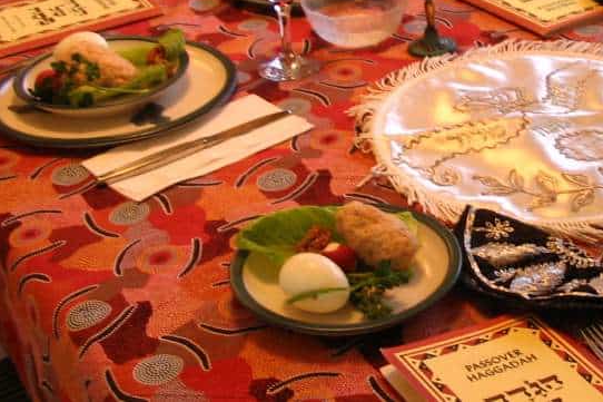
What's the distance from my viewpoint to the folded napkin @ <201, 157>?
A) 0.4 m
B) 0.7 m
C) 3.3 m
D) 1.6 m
D) 1.6 m
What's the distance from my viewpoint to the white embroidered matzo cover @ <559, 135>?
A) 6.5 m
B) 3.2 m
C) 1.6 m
C) 1.6 m
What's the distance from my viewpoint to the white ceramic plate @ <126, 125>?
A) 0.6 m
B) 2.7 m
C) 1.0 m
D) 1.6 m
D) 1.6 m
